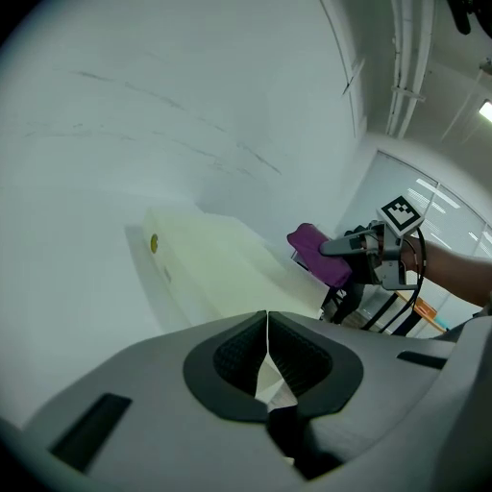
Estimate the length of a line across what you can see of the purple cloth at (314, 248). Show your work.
Physical size ≈ 14.8 cm
Edges: (298, 227), (342, 286)
Size in the image = sqrt((342 - 298)^2 + (286 - 227)^2) = 74 px
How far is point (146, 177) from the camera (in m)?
0.370
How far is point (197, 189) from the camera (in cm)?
54.7
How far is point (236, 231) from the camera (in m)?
0.364
